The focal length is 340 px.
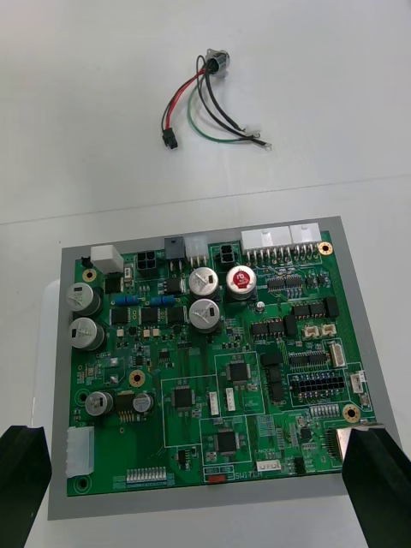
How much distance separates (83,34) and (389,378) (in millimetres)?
661

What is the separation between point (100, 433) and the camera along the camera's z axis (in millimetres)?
193

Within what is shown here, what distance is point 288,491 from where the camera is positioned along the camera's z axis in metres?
0.176

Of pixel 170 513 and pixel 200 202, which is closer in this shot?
pixel 170 513

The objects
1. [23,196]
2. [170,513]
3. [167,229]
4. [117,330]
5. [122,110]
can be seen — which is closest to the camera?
[117,330]

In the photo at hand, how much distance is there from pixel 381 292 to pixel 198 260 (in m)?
0.228

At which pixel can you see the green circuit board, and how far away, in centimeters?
(206, 342), 20.5 centimeters

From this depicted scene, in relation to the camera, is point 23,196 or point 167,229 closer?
point 167,229

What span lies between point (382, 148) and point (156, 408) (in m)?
0.411

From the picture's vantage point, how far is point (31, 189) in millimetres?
431

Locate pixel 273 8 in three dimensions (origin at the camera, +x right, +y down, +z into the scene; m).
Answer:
(0.118, -0.432, 0.539)

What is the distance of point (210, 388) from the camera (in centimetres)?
19.7

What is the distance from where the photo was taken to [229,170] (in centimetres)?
41.9

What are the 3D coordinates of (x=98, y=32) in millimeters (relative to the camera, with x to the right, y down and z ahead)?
(-169, -399, 548)

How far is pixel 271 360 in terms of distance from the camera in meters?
0.197

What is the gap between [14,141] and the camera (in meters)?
0.467

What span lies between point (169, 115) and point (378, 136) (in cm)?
27.4

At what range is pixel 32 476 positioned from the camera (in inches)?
3.64
